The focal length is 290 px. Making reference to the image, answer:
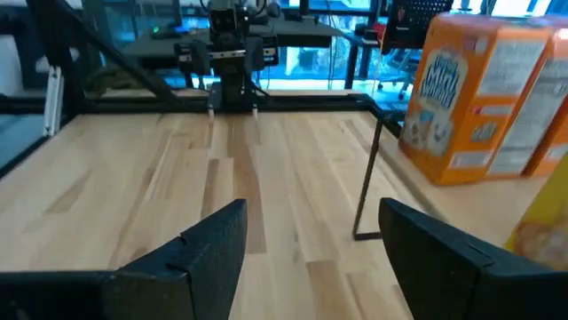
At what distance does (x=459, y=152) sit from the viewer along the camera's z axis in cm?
22.3

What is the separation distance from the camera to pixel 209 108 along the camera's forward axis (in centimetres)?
70.2

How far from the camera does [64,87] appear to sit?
638 millimetres

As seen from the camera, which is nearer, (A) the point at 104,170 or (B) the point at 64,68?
(A) the point at 104,170

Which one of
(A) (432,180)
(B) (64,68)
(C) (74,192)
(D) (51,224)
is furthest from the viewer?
(B) (64,68)

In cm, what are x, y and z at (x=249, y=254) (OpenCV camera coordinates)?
(-5.0, 11.7, 35.7)

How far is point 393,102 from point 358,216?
3222mm

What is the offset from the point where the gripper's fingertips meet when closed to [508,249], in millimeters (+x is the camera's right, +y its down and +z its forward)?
(123, 36, 65)

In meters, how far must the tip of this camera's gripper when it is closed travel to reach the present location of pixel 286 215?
0.32

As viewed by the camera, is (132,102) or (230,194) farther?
(132,102)

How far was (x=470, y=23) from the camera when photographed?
20.0 centimetres

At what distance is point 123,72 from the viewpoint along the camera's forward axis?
0.64 m

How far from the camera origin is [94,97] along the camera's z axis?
70.4 cm

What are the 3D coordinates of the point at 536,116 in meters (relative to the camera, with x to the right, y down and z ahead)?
(0.192, -0.034, 0.221)

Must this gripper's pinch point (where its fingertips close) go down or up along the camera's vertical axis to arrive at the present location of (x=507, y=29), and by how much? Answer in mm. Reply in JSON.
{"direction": "up", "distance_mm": 101}

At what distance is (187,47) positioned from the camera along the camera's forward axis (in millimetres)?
507

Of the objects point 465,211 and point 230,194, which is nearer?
point 465,211

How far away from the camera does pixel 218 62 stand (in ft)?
1.74

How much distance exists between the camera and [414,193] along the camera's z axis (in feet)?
0.81

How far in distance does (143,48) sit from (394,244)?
46.63 inches

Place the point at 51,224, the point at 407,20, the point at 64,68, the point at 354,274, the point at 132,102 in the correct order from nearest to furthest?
the point at 354,274
the point at 51,224
the point at 64,68
the point at 132,102
the point at 407,20

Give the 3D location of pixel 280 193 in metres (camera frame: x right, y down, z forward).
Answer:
(-0.016, 0.053, 0.465)

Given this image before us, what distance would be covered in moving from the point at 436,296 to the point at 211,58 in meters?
0.53

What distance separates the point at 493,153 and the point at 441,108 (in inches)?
2.25

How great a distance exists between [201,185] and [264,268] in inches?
7.65

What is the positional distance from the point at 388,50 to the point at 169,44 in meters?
1.76

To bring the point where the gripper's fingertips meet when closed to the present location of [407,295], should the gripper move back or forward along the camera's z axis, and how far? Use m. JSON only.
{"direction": "back", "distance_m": 0.024}
